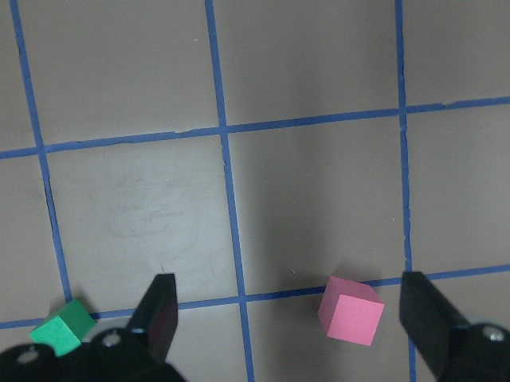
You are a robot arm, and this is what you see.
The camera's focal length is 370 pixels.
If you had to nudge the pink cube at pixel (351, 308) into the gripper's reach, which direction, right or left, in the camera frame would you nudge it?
Left
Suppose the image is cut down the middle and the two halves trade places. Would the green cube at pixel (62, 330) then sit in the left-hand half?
No
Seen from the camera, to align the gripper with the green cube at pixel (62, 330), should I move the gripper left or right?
Left
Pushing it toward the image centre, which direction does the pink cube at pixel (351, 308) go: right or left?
Left
